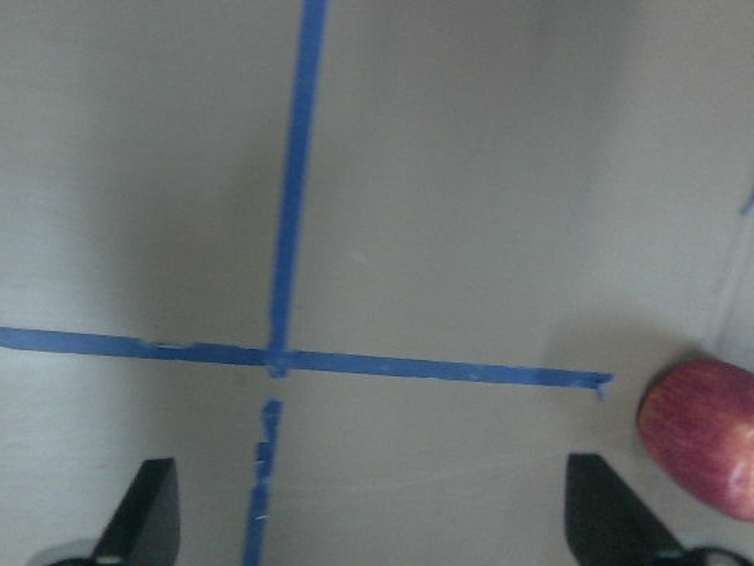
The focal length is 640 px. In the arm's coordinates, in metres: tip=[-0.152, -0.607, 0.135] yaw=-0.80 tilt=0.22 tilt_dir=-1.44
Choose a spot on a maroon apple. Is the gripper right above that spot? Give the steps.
Maroon apple: pixel (697, 411)
Spot straight below the gripper: (290, 290)
Offset right in the image ≈ 0.201 m
Offset up in the image ≈ -0.070 m
Image right, in the arm's axes = (cos(yaw), sin(yaw)) = (cos(-0.80), sin(-0.80)) = (0.697, -0.717)
Image up, in the arm's axes = (-sin(yaw), cos(yaw)) = (0.717, 0.697)
Move = offset right × image right + offset up × image up = 0.201 × (0.697, -0.717) + (-0.070) × (0.717, 0.697) = (0.090, -0.193) m
Goal = tip + move = (-0.152, -0.607) + (0.090, -0.193) = (-0.062, -0.800) m
Distance to move = √(0.090² + (-0.193)²) = 0.213 m
Lined up (within 0.02 m)? 0.213 ≥ 0.02, so no
